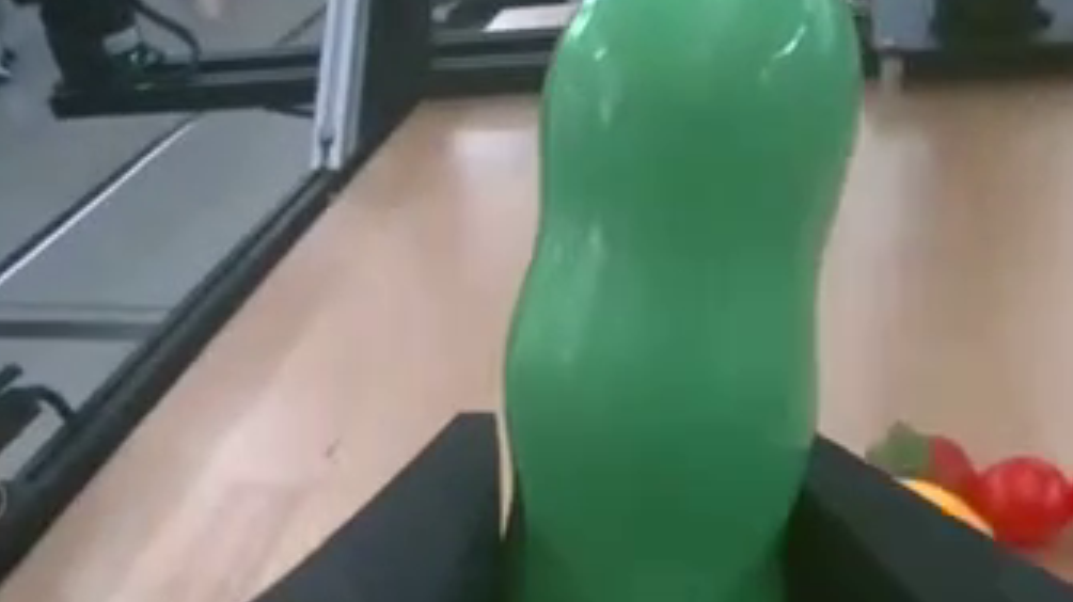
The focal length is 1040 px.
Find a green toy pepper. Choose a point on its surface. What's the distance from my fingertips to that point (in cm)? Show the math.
Where the fingertips would meet: at (628, 497), depth ~ 10.9 cm
Green toy pepper: at (699, 116), depth ~ 8.1 cm
Forward = object depth - fingertip depth = 8.1 - 10.9 = -2.8 cm
Right of the fingertips ~ 0.3 cm
Down from the fingertips ~ -3.4 cm
Distance = sqrt(forward**2 + right**2 + down**2) = sqrt((-2.8)**2 + 0.3**2 + (-3.4)**2) = 4.4 cm
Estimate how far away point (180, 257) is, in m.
2.471
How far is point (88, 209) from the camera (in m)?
2.865
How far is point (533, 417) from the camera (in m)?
0.089
